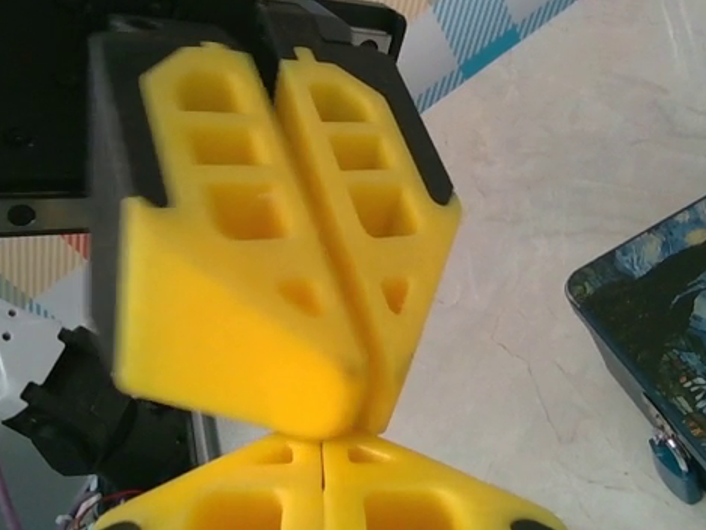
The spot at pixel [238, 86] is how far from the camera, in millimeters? About 96 millimeters.
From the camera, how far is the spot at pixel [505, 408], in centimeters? About 38.6 centimeters.
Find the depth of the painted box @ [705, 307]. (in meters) About 0.282 meters.
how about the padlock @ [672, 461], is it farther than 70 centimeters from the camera Nope.
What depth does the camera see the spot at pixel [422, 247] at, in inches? About 3.7 inches.
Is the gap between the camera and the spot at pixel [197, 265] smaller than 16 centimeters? Yep.
